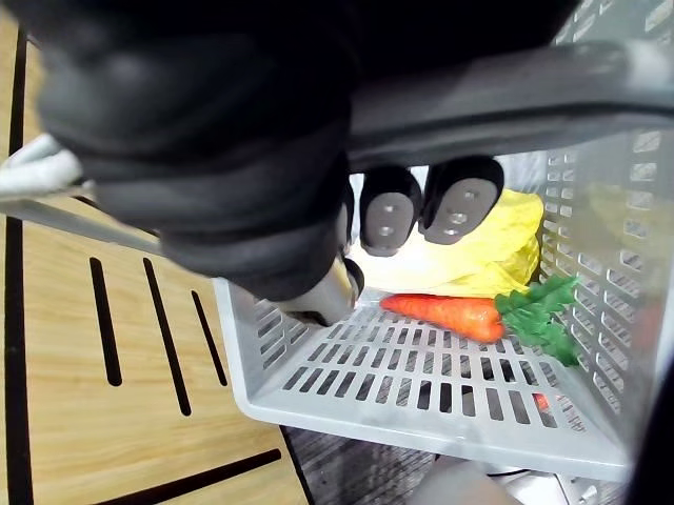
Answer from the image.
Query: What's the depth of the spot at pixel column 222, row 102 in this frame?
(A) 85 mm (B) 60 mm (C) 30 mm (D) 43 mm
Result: D
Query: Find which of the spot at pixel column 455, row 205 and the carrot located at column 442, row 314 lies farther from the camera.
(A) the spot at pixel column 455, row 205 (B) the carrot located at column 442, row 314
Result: B
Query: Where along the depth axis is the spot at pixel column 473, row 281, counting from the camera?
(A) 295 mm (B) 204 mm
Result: A
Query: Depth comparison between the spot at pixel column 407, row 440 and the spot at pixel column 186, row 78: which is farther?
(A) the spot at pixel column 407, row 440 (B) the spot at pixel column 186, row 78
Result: A
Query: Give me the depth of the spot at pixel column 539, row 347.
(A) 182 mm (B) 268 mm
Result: B
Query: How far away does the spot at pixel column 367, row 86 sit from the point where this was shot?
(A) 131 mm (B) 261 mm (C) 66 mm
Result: C
